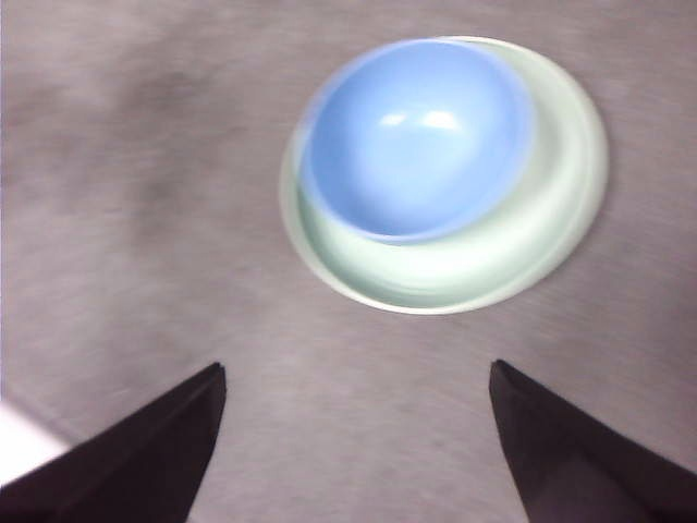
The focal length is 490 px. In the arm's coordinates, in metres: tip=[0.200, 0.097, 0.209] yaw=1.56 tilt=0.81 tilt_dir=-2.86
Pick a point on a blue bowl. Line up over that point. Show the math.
Blue bowl: pixel (416, 135)
Where the gripper would land: (447, 430)
Offset right in the picture ≈ -0.008 m
Offset up in the picture ≈ 0.205 m
Picture right, in the arm's axes = (cos(yaw), sin(yaw)) = (cos(1.56), sin(1.56)) = (0.011, 1.000)
Picture up, in the arm's axes = (-sin(yaw), cos(yaw)) = (-1.000, 0.011)
Move = offset right × picture right + offset up × picture up = -0.008 × (0.011, 1.000) + 0.205 × (-1.000, 0.011) = (-0.205, -0.006) m
New position = tip + move = (0.200, 0.097) + (-0.205, -0.006) = (-0.005, 0.091) m
Length of the move = √((-0.205)² + (-0.006)²) = 0.205 m
Lined up already (within 0.02 m)? 0.205 ≥ 0.02, so no
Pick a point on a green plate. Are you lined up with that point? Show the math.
Green plate: pixel (545, 229)
Where the gripper would land: (447, 430)
Offset right in the picture ≈ 0.069 m
Offset up in the picture ≈ 0.119 m
Picture right, in the arm's axes = (cos(yaw), sin(yaw)) = (cos(1.56), sin(1.56)) = (0.011, 1.000)
Picture up, in the arm's axes = (-sin(yaw), cos(yaw)) = (-1.000, 0.011)
Move = offset right × picture right + offset up × picture up = 0.069 × (0.011, 1.000) + 0.119 × (-1.000, 0.011) = (-0.118, 0.070) m
New position = tip + move = (0.200, 0.097) + (-0.118, 0.070) = (0.082, 0.167) m
Length of the move = √((-0.118)² + 0.070²) = 0.137 m
Lined up (within 0.02 m)? 0.137 ≥ 0.02, so no
